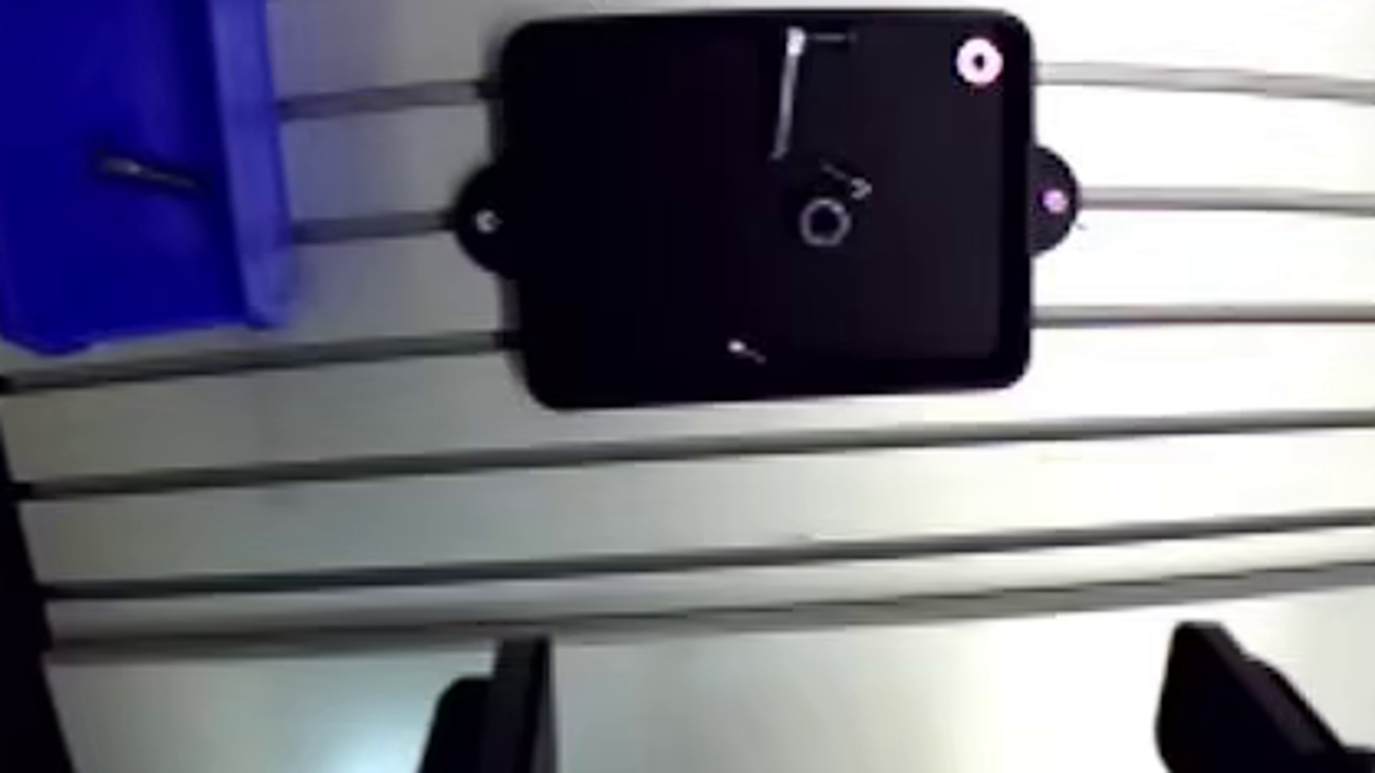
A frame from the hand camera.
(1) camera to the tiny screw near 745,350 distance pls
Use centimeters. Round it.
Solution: The camera is 49cm from the tiny screw near 745,350.
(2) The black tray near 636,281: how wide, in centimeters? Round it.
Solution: About 15cm, judging by the image.
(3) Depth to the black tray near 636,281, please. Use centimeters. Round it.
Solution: Somewhere near 48cm.
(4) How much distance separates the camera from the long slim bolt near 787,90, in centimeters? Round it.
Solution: It's about 45cm away.
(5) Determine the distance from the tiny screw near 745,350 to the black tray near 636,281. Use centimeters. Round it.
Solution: About 5cm.
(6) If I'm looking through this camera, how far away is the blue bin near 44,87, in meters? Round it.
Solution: Roughly 0.44m.
